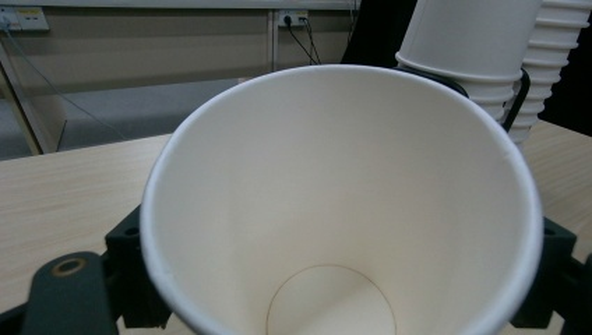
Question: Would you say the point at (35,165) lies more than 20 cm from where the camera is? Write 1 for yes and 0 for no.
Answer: 1

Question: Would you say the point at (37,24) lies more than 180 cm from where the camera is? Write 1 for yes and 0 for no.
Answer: 0

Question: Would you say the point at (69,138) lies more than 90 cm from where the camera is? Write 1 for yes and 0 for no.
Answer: 1

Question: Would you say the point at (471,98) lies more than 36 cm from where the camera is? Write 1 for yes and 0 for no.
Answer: 0

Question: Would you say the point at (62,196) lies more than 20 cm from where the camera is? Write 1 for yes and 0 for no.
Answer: 1

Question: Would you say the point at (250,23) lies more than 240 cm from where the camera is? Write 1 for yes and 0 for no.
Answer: 0

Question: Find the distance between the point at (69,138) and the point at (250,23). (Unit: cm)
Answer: 104.0 cm.

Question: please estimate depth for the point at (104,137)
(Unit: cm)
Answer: 148.5 cm.

